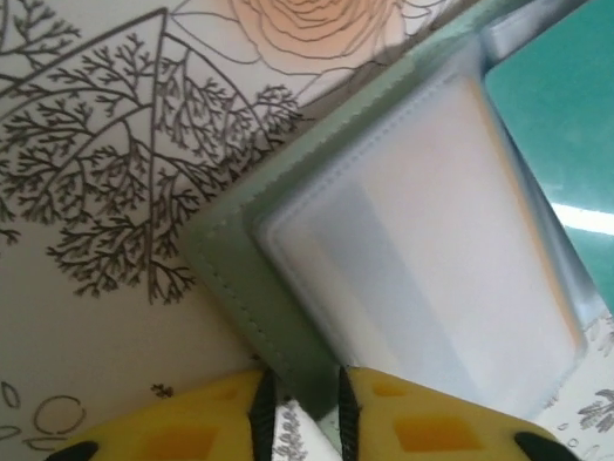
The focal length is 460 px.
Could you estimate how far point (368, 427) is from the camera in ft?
0.229

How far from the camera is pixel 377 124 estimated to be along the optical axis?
88mm

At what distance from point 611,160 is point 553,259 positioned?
0.029 meters

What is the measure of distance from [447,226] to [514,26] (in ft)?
0.151

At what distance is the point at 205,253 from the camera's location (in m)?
0.080

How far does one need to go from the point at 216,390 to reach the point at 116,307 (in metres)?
0.023

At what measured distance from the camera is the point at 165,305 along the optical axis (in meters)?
0.080

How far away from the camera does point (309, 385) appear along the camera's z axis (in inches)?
3.74

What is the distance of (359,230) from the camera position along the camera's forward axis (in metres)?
0.090

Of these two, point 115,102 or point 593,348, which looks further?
point 593,348

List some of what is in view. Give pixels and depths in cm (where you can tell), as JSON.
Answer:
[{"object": "card holder", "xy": [240, 290], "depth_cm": 8.4}, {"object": "bluish card", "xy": [586, 137], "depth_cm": 10.1}, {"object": "clear pocket", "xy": [422, 243]}]

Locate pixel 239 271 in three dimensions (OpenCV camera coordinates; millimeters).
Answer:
(-12, 7, 83)

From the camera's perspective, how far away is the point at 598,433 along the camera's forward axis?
17.3 cm

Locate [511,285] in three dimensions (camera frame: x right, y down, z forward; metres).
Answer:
(0.050, 0.013, 0.113)

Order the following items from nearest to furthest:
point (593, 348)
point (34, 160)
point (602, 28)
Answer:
point (34, 160) < point (602, 28) < point (593, 348)

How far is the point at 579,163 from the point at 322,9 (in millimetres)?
67

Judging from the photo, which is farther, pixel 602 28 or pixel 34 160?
pixel 602 28

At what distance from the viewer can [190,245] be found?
0.259 ft
